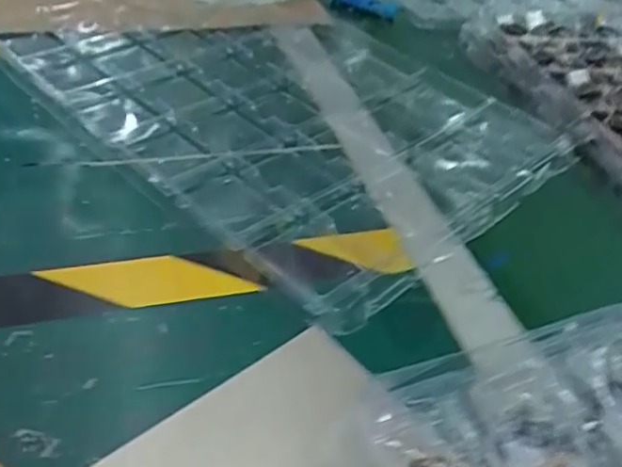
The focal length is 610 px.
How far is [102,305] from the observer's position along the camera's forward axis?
34.2cm

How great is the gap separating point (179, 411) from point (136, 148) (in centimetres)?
22.6

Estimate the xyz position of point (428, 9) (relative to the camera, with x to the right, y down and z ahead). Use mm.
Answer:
(149, -284, 780)

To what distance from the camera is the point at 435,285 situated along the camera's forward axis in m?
0.39

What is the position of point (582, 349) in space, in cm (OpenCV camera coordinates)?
(13.2, 5.7, 30.2)

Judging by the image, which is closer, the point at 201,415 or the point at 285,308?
the point at 201,415

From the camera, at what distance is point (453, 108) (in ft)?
1.85

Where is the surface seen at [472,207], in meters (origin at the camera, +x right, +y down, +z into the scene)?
(0.114, -0.018, 0.433)

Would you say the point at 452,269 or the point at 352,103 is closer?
the point at 452,269

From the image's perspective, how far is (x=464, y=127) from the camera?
21.18 inches

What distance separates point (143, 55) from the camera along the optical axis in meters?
0.58

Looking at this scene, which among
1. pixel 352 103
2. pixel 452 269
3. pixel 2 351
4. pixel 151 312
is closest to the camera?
pixel 2 351

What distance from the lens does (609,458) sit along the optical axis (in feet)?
0.86

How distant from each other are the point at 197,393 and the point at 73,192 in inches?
7.30

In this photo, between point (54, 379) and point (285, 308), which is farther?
point (285, 308)

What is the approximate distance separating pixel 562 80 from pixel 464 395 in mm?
429

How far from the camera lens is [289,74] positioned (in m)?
0.52

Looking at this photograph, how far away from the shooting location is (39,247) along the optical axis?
0.35 metres

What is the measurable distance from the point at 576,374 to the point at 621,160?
28.9 centimetres

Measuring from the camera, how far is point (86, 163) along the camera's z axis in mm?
445

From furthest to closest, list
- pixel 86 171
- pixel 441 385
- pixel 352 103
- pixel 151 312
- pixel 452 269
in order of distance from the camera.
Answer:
pixel 352 103, pixel 86 171, pixel 452 269, pixel 151 312, pixel 441 385

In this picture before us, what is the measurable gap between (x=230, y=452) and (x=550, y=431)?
0.14 meters

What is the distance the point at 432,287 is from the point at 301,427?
0.461 feet
